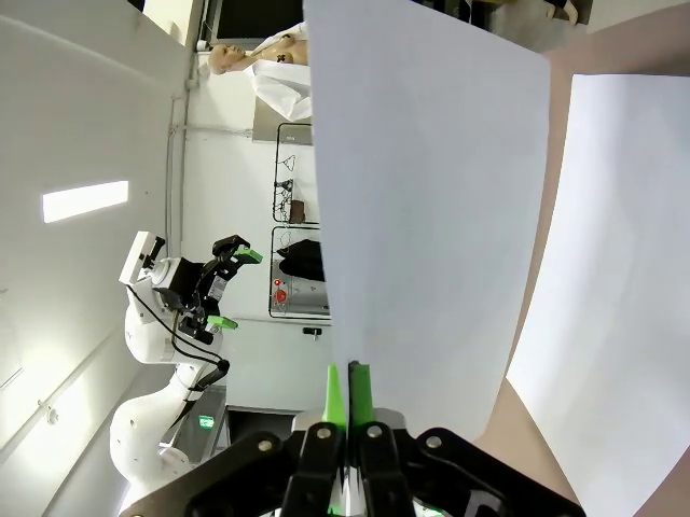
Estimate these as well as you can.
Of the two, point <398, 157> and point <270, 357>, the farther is point <270, 357>.
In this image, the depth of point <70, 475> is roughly 1.91 m.
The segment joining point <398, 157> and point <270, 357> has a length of 5.02 m.
